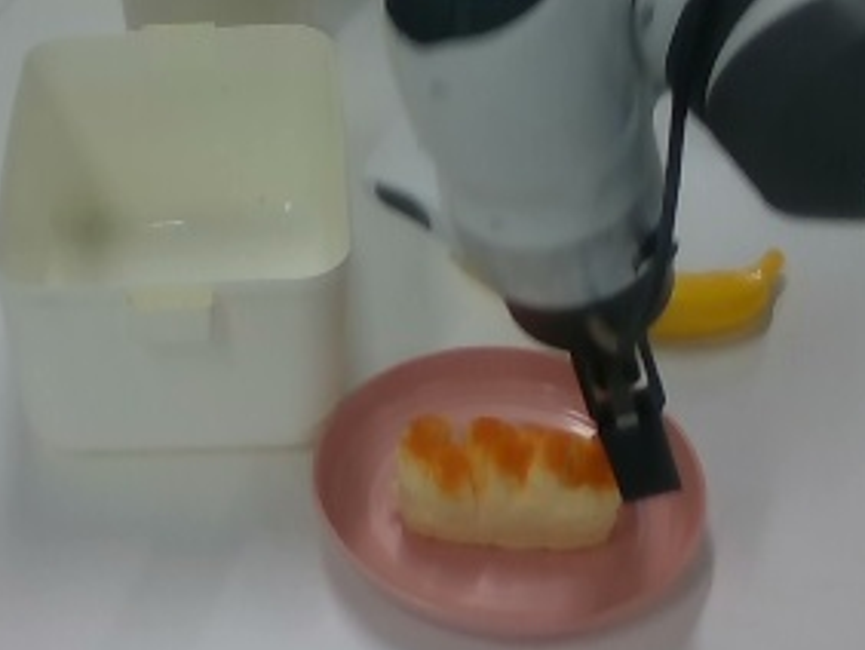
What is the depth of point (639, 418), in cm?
79.1
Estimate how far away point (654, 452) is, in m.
0.803
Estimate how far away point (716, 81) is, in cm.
64.9
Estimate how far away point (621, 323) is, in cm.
78.2
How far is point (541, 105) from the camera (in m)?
0.650
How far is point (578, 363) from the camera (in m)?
0.833
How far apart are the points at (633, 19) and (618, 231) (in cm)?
8.7
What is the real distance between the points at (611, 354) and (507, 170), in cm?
15.8
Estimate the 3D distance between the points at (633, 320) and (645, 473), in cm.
8.4
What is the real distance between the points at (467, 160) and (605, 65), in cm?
6.1
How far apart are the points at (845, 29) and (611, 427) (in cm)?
24.3
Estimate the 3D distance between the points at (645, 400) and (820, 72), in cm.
26.3
